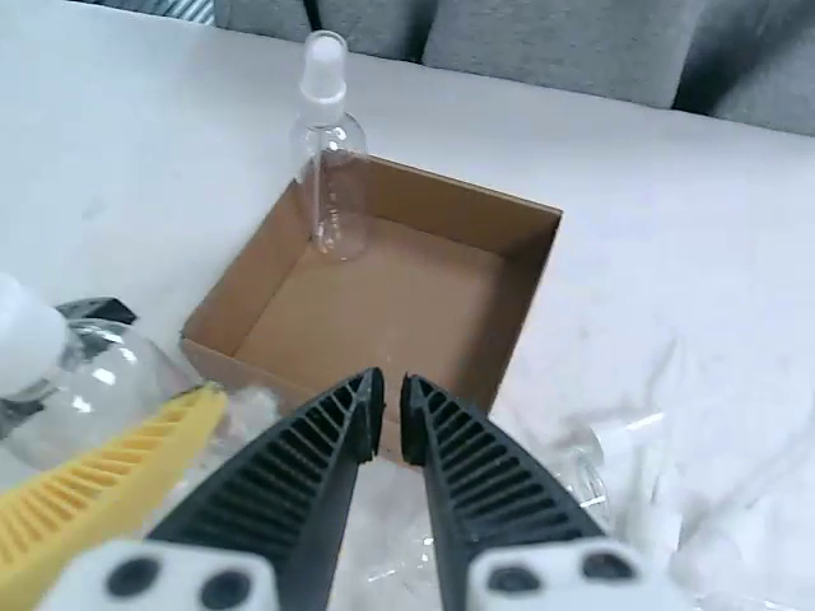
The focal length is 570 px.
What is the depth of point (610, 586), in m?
0.072
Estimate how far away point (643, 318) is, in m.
0.342
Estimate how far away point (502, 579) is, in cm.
7.4
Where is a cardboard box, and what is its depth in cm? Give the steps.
Position in the image: (383, 299)
Edge pixels: (253, 237), (512, 350)
Size in the image = sqrt((512 - 253)**2 + (350 - 237)**2) = 283 px
True size ~ 15.9 cm
Depth = focal length * true size / size in the image = 570 * 15.9 / 283 = 32.0 cm
